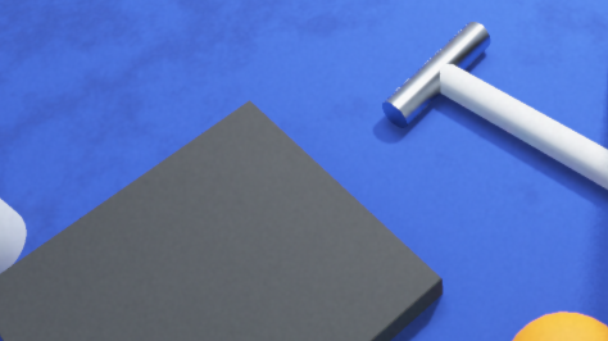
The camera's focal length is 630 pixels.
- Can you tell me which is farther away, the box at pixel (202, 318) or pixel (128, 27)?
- pixel (128, 27)
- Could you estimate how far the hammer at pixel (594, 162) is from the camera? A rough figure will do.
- 17 in
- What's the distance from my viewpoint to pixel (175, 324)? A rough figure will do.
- 17 in
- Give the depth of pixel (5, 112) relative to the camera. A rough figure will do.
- 24 in
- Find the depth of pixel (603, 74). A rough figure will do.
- 20 in
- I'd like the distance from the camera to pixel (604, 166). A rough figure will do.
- 17 in
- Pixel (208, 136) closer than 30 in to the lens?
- yes
